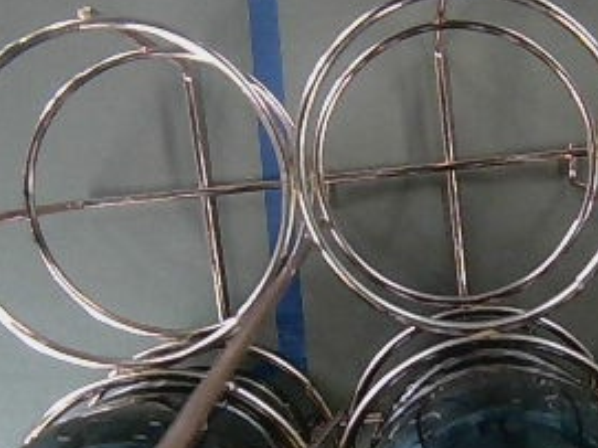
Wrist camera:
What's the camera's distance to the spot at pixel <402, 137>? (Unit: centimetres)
It's about 36.3 cm away.
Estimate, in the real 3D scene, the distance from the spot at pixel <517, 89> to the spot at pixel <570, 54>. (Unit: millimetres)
Just about 22 mm.
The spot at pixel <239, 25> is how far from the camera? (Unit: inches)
The depth is 14.5 in.
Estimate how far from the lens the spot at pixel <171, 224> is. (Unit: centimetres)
The camera is 37.5 cm from the spot at pixel <171, 224>.
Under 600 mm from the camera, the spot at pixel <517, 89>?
Yes.
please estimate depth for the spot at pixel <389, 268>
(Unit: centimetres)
Maybe 36.6 cm.
